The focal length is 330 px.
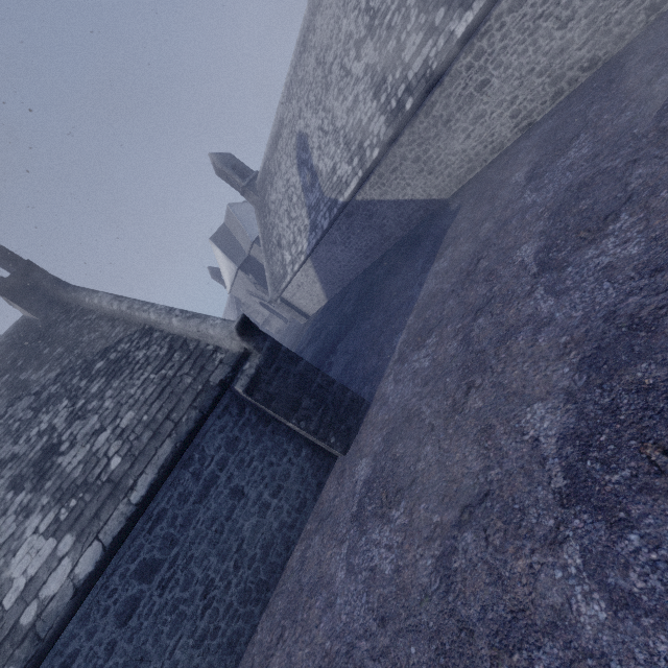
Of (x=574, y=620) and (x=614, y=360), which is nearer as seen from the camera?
(x=574, y=620)

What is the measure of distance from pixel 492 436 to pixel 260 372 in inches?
165

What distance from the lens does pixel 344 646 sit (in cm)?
393

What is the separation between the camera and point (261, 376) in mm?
6477

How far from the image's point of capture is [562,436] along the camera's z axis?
3.21 metres

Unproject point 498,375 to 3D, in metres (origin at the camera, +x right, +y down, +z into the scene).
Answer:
(2.19, 0.55, 4.45)

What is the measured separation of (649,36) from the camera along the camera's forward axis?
21.2 ft

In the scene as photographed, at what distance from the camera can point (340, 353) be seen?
11797 millimetres

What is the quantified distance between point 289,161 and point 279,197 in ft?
9.39

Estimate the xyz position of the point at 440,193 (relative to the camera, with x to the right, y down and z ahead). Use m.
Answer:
(3.83, -5.03, 11.97)

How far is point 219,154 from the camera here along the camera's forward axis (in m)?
25.6

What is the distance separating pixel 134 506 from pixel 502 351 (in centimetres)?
618

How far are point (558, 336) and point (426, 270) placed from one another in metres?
5.64

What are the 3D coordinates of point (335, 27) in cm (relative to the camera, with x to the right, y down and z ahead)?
(6, -1214, 1323)

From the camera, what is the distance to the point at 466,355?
5336mm

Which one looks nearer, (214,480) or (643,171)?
(643,171)

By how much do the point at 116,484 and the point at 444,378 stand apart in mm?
5892

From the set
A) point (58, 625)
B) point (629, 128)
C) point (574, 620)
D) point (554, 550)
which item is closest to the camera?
point (574, 620)

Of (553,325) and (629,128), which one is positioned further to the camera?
(629,128)

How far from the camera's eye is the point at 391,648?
11.2ft

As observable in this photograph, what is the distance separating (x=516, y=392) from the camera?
401 centimetres

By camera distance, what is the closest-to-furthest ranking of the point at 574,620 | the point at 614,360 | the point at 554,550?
the point at 574,620 → the point at 554,550 → the point at 614,360

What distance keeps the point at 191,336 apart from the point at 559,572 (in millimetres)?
7055
